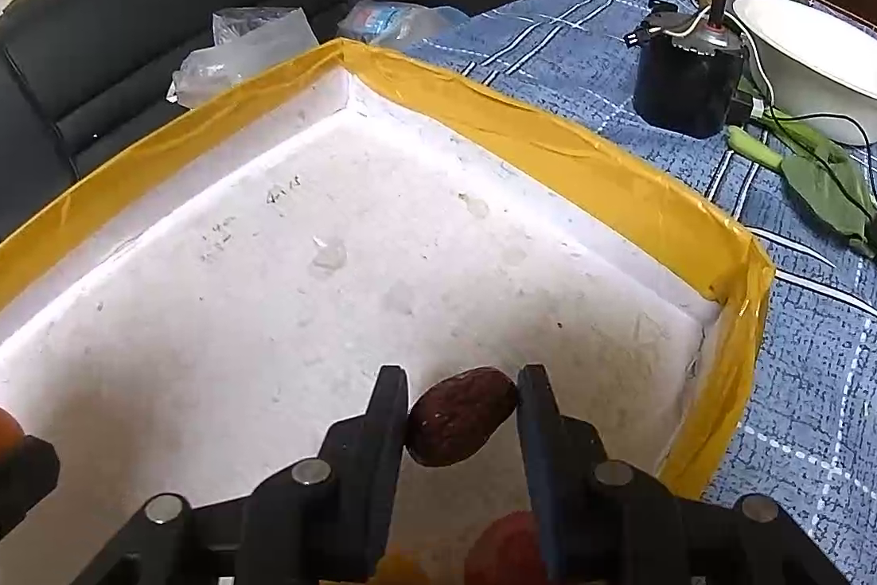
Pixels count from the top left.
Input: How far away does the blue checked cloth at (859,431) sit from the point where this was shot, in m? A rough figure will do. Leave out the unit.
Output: 0.13
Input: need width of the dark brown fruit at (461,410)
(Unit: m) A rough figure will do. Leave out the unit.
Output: 0.02
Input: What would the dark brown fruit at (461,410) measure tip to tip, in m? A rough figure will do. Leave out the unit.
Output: 0.03
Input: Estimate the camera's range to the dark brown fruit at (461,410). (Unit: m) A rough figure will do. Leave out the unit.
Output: 0.11
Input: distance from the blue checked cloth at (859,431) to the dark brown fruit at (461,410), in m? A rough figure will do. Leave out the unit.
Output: 0.15
